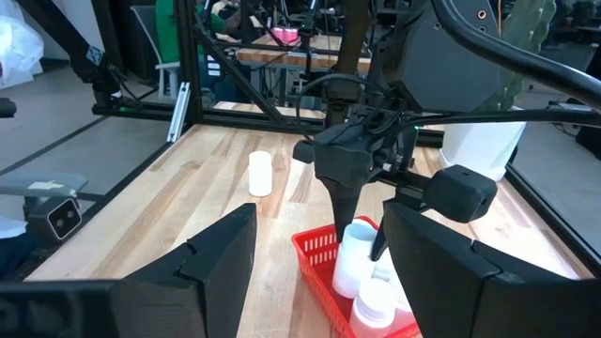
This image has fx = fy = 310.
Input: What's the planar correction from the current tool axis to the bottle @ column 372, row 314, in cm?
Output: Move 5.6cm right and 16.7cm down.
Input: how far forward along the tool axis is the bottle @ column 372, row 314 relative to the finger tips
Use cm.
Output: I'd say 11.7cm.
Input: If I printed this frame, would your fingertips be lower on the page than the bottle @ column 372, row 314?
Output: No.
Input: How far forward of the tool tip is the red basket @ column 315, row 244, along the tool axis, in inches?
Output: Close to 9.1in.
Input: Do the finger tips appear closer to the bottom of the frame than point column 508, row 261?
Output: No.
